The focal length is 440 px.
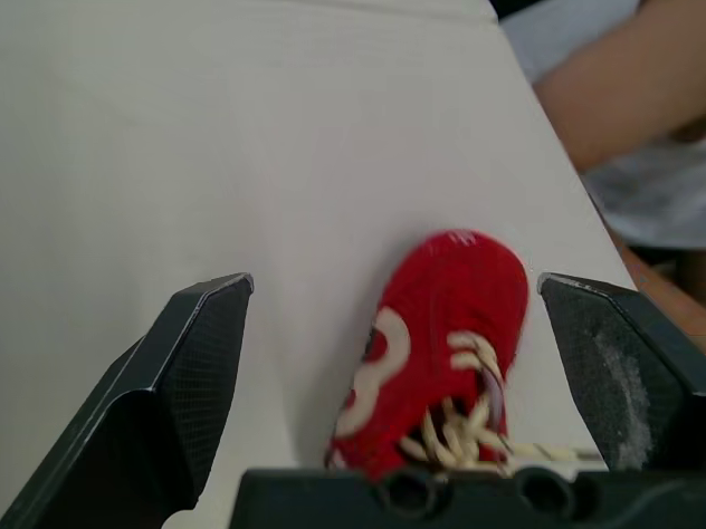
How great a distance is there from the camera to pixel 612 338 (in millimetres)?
74

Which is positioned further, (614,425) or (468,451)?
(468,451)

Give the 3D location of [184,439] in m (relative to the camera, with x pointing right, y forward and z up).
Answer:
(-0.026, 0.066, -0.027)

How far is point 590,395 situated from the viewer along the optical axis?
3.18 inches

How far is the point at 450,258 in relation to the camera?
21.5 centimetres

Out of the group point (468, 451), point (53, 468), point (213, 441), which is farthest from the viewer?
point (468, 451)

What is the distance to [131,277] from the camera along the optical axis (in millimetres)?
188

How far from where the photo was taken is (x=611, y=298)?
75 mm

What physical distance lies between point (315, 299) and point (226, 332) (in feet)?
0.414

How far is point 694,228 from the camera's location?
0.494 metres

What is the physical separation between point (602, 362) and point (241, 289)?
7.3 centimetres

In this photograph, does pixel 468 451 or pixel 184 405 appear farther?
pixel 468 451

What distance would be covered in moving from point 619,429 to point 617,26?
0.449 m

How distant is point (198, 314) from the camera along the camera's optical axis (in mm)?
73

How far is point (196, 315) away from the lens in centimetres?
7.2

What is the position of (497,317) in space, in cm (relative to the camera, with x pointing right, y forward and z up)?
(6.7, 20.4, -2.5)

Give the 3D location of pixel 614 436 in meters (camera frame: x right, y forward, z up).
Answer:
(0.044, 0.072, -0.029)

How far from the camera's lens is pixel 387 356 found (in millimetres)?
183

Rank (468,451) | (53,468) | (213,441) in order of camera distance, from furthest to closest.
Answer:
(468,451), (213,441), (53,468)

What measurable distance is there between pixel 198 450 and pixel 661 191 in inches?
20.91

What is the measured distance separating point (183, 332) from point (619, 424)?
0.237 feet

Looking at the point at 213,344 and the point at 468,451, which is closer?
the point at 213,344

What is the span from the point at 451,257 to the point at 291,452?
116mm
